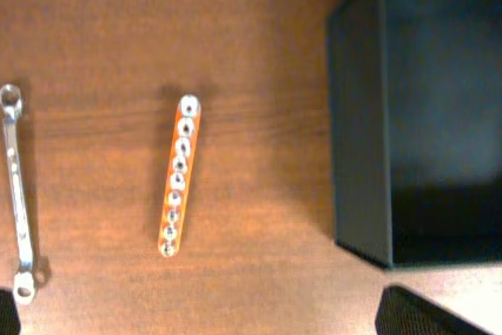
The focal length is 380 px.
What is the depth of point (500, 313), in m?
0.309
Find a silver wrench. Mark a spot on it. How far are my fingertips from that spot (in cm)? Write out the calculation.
Where the fingertips would meet: pixel (196, 307), depth ≈ 9.5 cm
Silver wrench: pixel (8, 94), depth ≈ 29.8 cm
Ahead = object depth - fingertip depth = 29.8 - 9.5 = 20.3 cm
Right of the fingertips ≈ -14.9 cm
Down from the fingertips ≈ -9.4 cm
Straight-line distance = sqrt(ahead^2 + right^2 + down^2) = sqrt(20.3^2 + (-14.9)^2 + (-9.4)^2) = 26.9 cm
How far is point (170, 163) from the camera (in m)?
0.291
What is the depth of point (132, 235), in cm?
30.2
